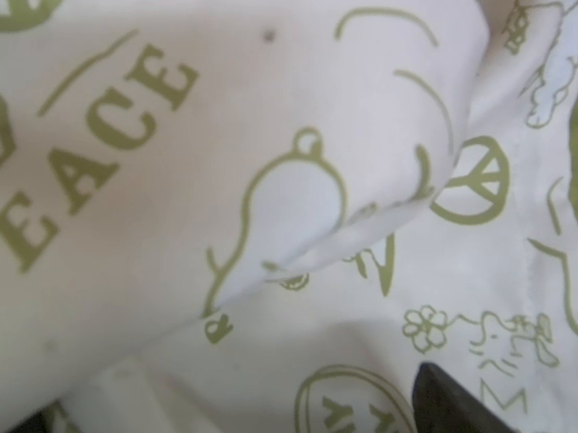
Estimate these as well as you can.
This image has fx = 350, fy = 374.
Operator: How far does the spot at pixel 510,195 lie from the point of view of this shot?
Robot: 0.162 m
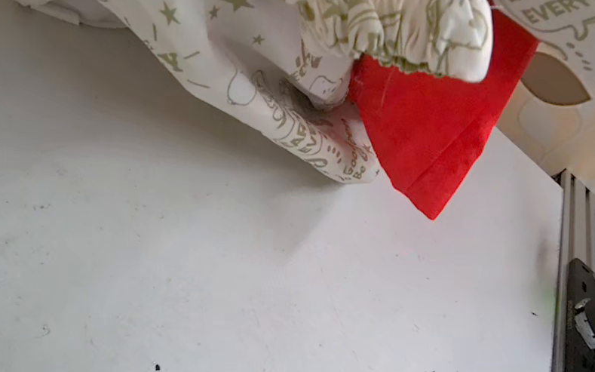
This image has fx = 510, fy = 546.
Operator: How far does the spot at pixel 332,35 lie from the point of view of this shot?
Robot: 0.219 m
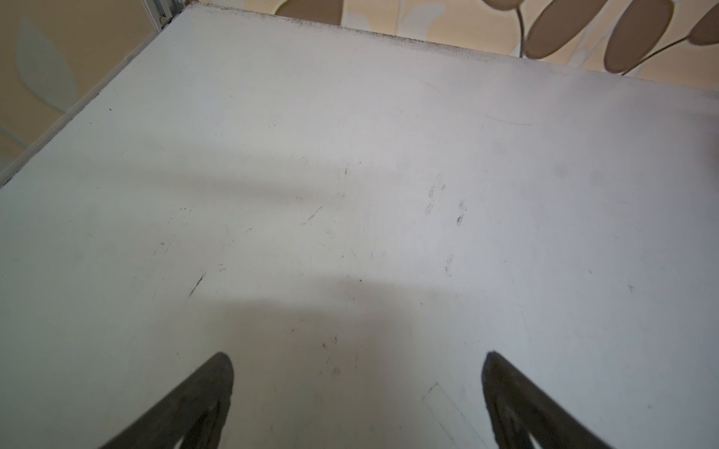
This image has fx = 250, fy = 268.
Operator: How far does the spot at pixel 463,399 lie from the point of view of this shot?
Robot: 0.131 m
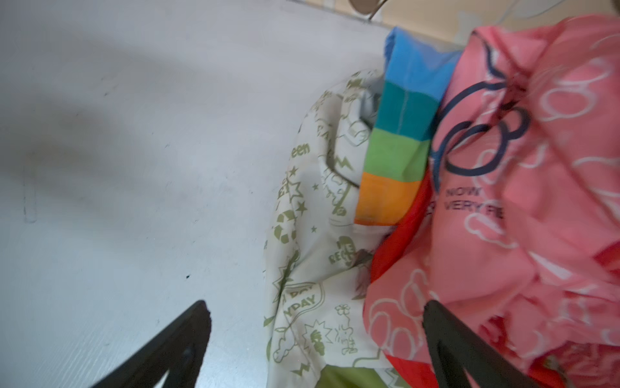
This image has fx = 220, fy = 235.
Operator: How far does the spot at pixel 172,77 lie from the point of view of this shot?
Robot: 0.317 m
